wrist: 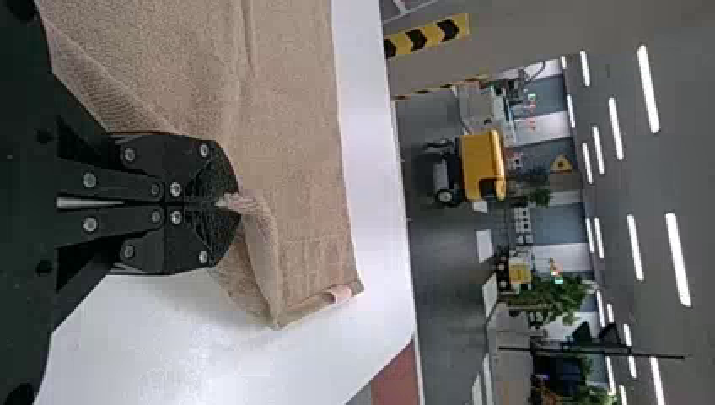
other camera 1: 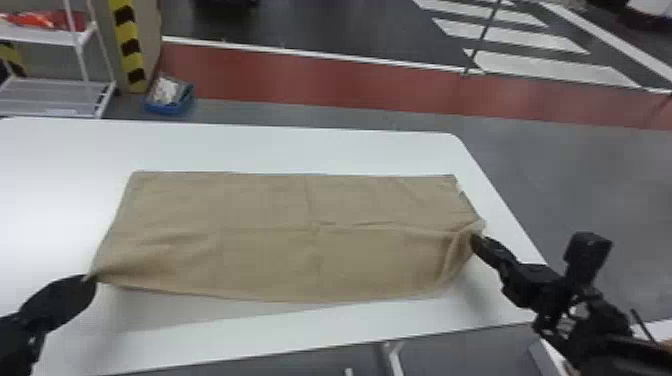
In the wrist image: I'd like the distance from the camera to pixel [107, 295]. Maybe 0.23 meters.
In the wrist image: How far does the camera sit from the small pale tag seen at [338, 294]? Estimated at 0.40 meters.
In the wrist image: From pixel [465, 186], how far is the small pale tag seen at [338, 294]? Best guess: 3.74 meters.
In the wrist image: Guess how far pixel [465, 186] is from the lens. 3.95 meters from the camera.
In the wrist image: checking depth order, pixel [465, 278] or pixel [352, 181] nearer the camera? That's pixel [352, 181].
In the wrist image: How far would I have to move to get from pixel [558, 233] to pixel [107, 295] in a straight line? It's about 15.46 meters.
